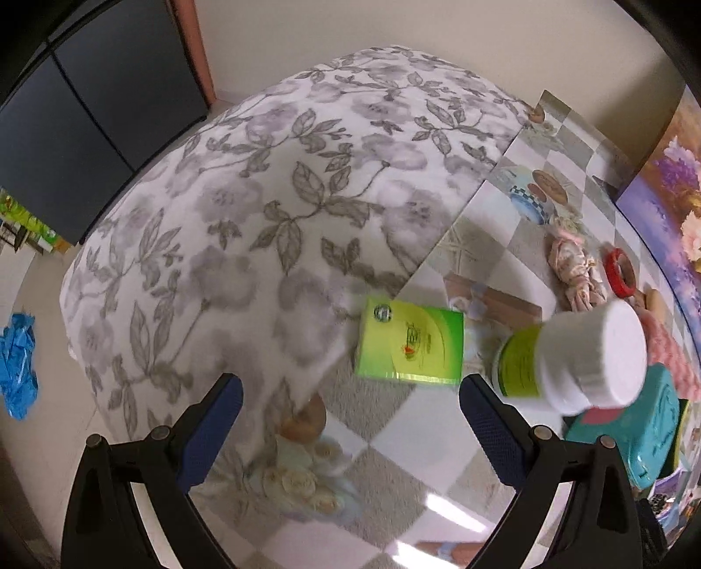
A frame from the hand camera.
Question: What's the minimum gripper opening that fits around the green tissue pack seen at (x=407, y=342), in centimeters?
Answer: About 4.5 centimeters across.

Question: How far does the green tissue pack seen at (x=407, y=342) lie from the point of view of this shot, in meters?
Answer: 0.152 meters, roughly.

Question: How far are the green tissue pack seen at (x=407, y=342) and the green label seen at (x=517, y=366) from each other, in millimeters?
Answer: roughly 70 millimeters

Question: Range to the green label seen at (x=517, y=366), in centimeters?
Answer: 13.3 centimeters, roughly.

